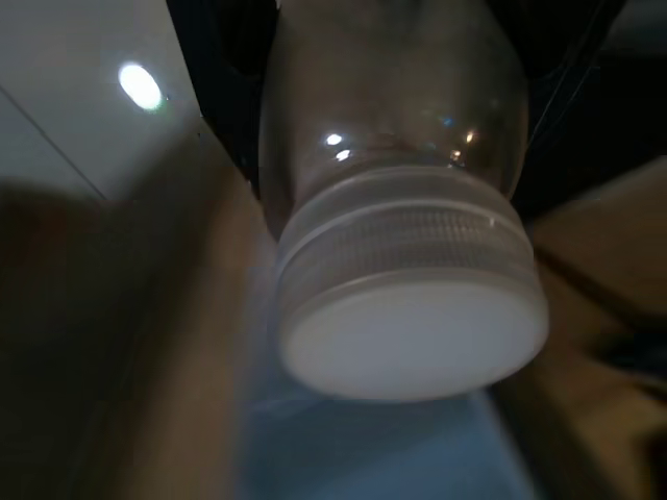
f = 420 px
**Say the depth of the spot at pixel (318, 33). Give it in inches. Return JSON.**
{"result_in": 2.5}

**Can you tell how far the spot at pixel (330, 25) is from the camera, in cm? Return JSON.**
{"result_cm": 6.2}

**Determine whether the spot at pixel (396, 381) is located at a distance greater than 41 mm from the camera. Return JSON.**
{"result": true}

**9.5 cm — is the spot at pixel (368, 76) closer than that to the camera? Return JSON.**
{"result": true}

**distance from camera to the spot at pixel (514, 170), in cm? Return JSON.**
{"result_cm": 7.1}

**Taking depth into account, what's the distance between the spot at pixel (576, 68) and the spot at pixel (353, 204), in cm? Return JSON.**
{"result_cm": 4.2}

